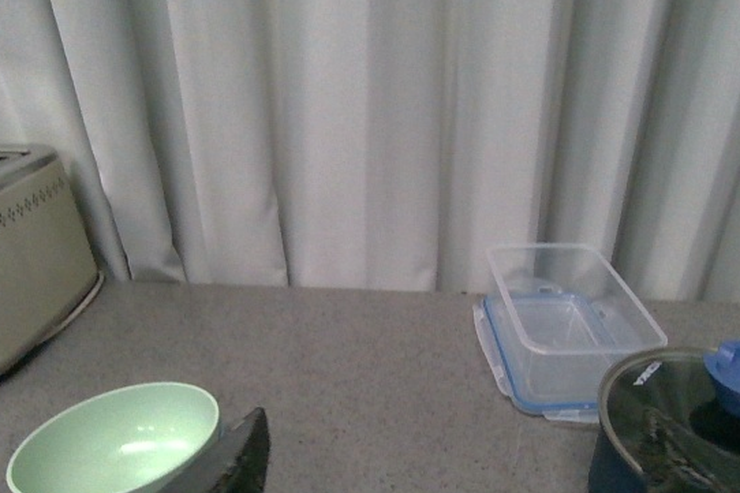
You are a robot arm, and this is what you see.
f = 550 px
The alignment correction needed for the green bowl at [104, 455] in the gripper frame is 23 cm to the left and 24 cm down.
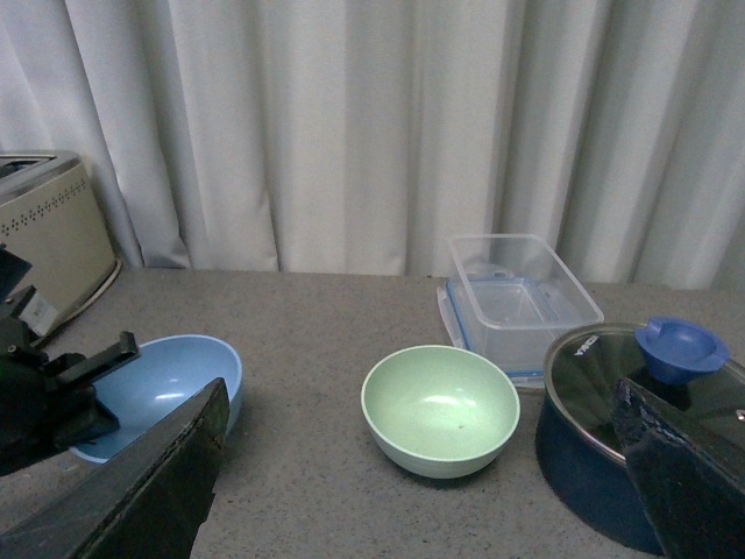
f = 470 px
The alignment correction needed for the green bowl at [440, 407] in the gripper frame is 6 cm to the right and 25 cm down.
